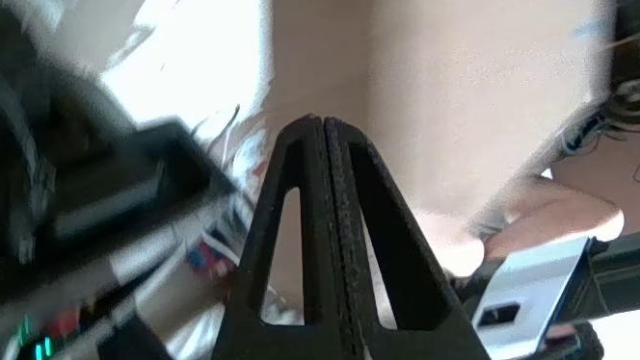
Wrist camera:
### whats closer to the camera the spot at (201, 36) or the spot at (59, 87)
The spot at (59, 87)

### If you stretched a string from the spot at (201, 36) straight to the spot at (24, 185), how long would it be?
57.6 centimeters

### How far off is the spot at (24, 185) from whoever took this picture?
30.9 centimeters

